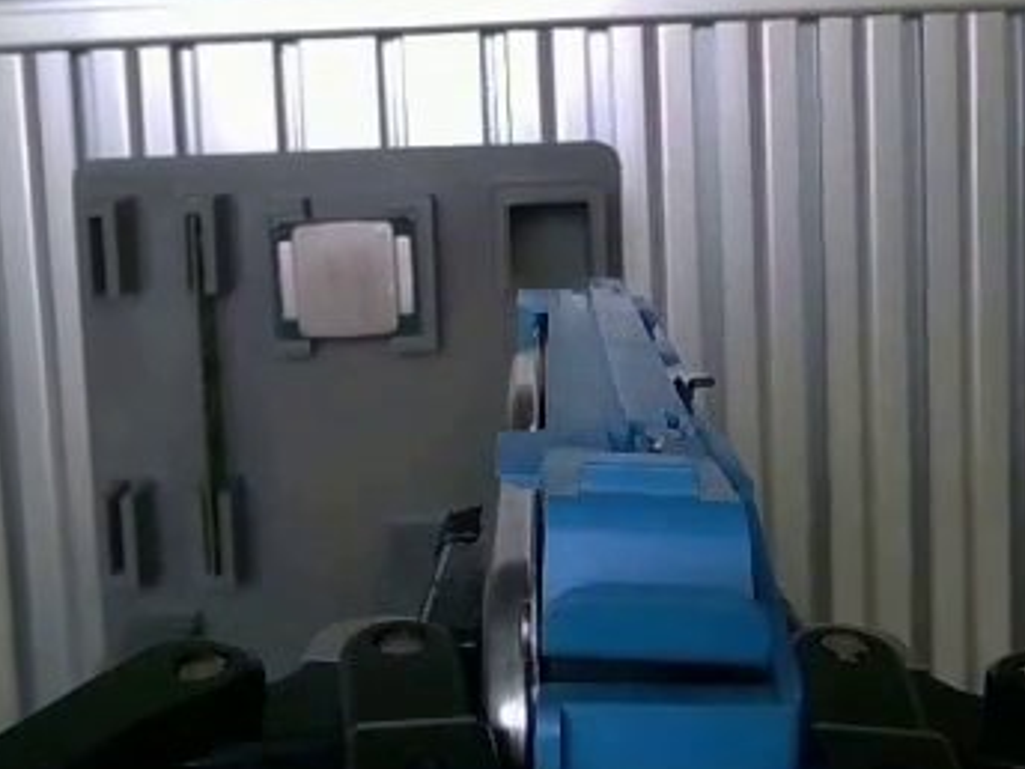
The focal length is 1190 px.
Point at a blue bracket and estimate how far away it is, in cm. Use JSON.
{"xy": [668, 698], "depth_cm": 10.3}
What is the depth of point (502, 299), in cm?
44.3
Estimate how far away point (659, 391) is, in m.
0.161
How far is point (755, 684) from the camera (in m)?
0.109
